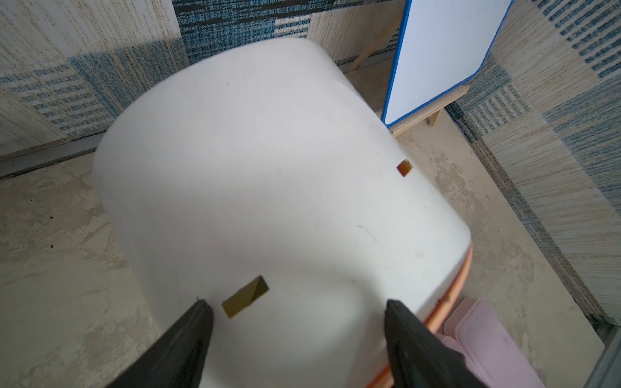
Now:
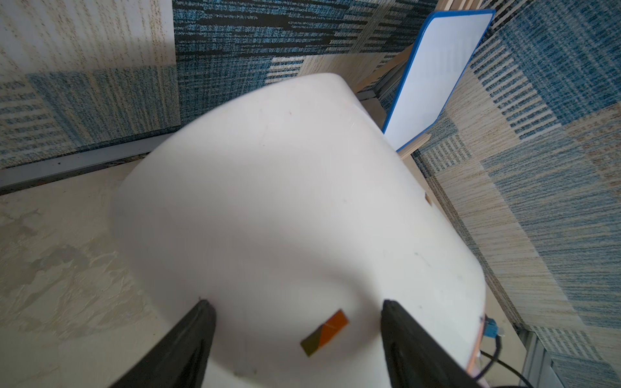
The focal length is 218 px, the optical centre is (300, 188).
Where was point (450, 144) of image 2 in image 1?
[501, 98]
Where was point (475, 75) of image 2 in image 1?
[534, 3]
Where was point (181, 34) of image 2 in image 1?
[179, 5]
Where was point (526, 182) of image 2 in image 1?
[611, 133]
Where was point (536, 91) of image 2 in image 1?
out of view
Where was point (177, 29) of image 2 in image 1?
[174, 1]
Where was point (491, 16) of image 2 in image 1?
out of view
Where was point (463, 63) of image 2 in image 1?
out of view
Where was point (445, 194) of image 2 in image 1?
[496, 160]
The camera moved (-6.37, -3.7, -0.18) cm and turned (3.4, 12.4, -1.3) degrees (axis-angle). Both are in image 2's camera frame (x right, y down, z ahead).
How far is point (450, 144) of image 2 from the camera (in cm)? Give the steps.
In image 1: (501, 98)
Lens distortion: small
With the camera's turn undone = (501, 98) rotated by (-3.4, -12.4, 1.3) degrees = (426, 128)
Parallax in x = 426 − 450 = -24 px
Pixels from centre = 426 − 300 = 126 px
Depth = (focal length × move right − pixels from centre × move ahead) ÷ parallax = (218 × (-6.37) − 126 × (-0.18)) ÷ (-24) = (-1388.66 − (-22.68)) ÷ (-24) = -1365.98 ÷ (-24) = 56.9 cm
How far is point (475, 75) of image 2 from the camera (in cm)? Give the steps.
In image 1: (534, 3)
Lens distortion: small, but non-square pixels can throw off triangulation
Depth ≈ 48.2 cm
